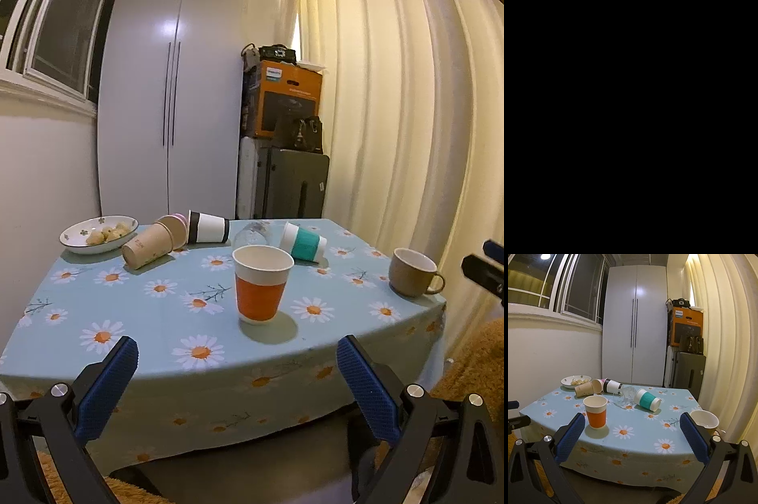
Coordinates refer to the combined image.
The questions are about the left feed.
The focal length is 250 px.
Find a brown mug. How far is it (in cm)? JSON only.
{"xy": [414, 273], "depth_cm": 37.2}
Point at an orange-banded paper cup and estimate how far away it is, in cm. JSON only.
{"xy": [262, 284], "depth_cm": 29.4}
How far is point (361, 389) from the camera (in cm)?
8.1
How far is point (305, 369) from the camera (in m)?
0.31
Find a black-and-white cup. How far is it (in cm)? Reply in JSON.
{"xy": [207, 227], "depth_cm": 53.1}
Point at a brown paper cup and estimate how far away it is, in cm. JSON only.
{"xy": [148, 250], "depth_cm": 43.4}
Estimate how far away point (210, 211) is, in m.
1.83
